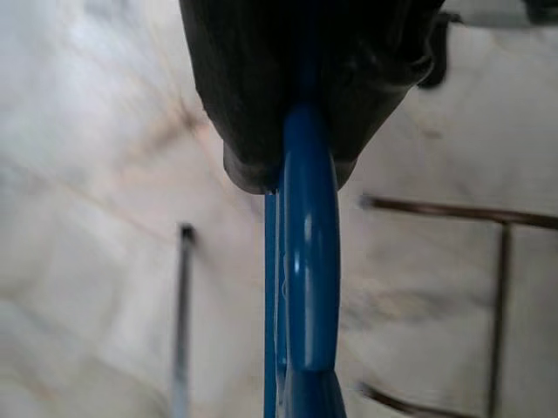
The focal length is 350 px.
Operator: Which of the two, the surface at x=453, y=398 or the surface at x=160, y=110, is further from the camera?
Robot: The surface at x=453, y=398.
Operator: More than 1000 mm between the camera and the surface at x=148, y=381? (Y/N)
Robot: N.
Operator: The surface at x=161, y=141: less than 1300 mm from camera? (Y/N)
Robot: Y.
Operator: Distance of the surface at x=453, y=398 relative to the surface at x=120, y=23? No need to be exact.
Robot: 980 mm.
